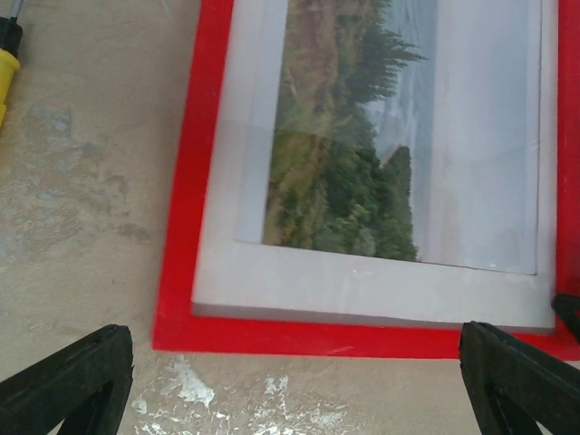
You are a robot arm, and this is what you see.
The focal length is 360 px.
The estimated depth of the spot at pixel x=132, y=21 from the camera is 22.2 cm.
The estimated depth of the spot at pixel x=495, y=301 from the camera is 28.0 cm.
The estimated depth of the spot at pixel x=160, y=191 from the camera is 21.8 cm.
